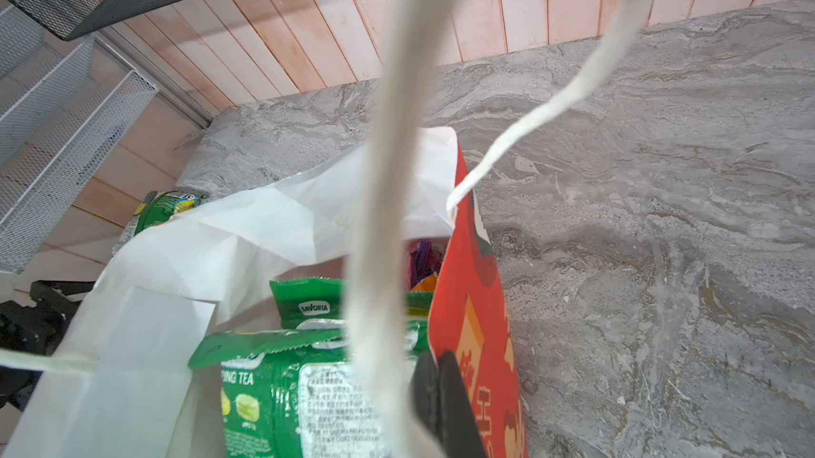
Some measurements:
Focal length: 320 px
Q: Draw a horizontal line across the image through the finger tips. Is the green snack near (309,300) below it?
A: no
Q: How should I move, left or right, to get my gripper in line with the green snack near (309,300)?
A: left
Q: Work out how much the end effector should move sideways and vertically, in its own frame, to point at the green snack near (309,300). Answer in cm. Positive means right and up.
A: (-7.7, -6.3)
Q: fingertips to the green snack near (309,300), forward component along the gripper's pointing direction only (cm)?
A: 8.9
